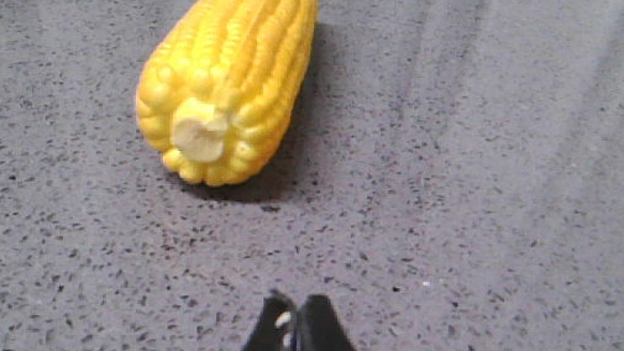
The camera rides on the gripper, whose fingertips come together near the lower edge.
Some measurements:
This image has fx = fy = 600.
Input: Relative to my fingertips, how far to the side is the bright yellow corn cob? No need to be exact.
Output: Around 1 inch left.
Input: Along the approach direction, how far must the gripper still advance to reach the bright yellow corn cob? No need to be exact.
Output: Approximately 3 inches.
